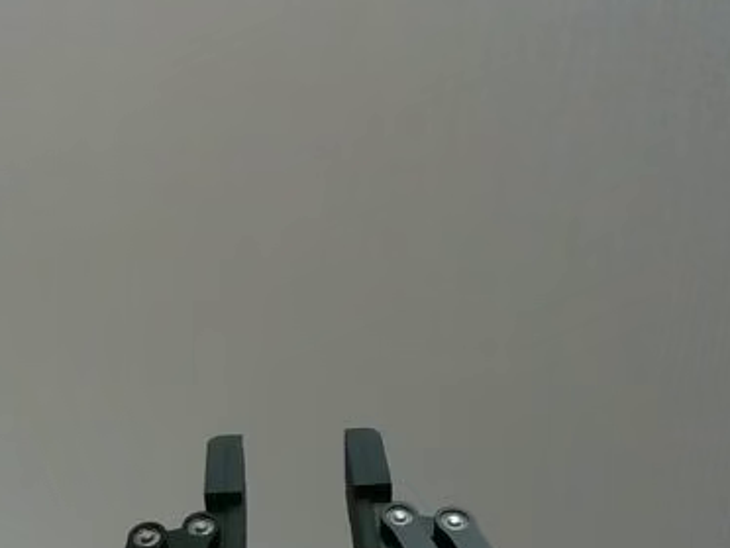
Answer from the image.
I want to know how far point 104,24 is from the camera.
Roughly 353 millimeters
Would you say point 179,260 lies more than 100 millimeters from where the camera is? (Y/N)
Y
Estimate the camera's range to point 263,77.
Roughly 323 millimeters
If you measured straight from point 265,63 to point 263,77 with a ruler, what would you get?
Roughly 6 millimeters
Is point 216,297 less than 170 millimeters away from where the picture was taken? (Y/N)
N
